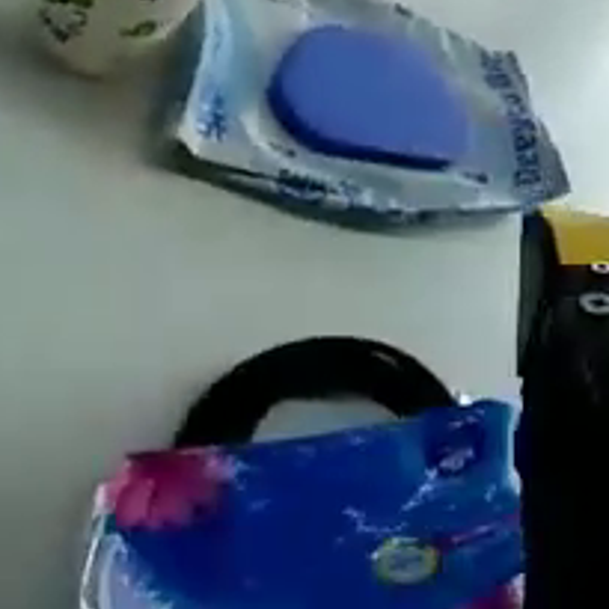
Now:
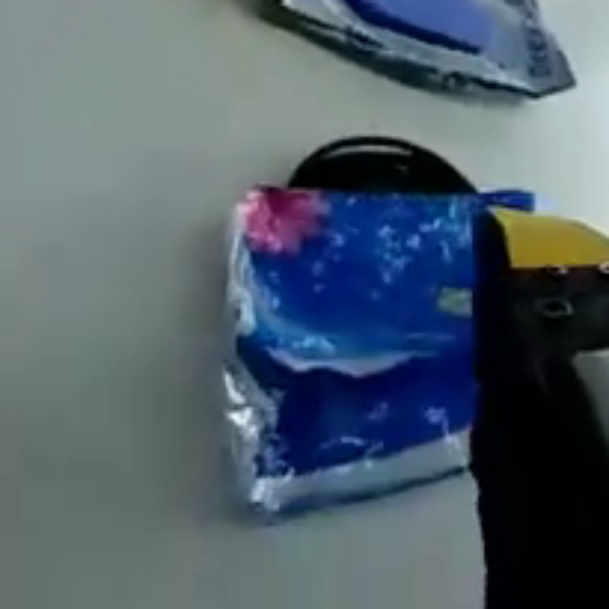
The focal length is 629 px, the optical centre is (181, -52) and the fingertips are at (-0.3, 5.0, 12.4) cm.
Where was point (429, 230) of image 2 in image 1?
[371, 482]
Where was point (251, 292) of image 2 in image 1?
out of view
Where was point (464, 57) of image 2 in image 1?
[434, 180]
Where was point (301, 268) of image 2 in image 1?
[193, 550]
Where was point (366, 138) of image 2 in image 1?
[295, 342]
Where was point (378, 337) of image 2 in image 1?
out of view
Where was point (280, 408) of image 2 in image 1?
out of view
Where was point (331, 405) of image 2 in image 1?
out of view
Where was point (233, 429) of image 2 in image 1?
out of view
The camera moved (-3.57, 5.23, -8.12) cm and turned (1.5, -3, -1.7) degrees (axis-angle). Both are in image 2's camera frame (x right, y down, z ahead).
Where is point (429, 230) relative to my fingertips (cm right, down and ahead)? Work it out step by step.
Match in image 1: (371, 482)
Lens distortion: too large to triangulate
Depth by eye ≈ 19.8 cm
Right of the camera ≈ 8.9 cm
Down from the camera ≈ 10.2 cm
From the fingertips = (right, down, depth) − fingertips = (8.9, 10.2, 19.8) − (-0.3, 5.0, 12.4) = (9.2, 5.2, 7.4) cm
Between the fingers? no
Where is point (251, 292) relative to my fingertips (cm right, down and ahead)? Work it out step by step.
Match in image 1: out of view, so can't triangulate
Depth by eye ≈ 16.2 cm
Right of the camera ≈ 2.0 cm
Down from the camera ≈ 10.0 cm
From the fingertips = (right, down, depth) − fingertips = (2.0, 10.0, 16.2) − (-0.3, 5.0, 12.4) = (2.3, 5.0, 3.8) cm
Between the fingers? no
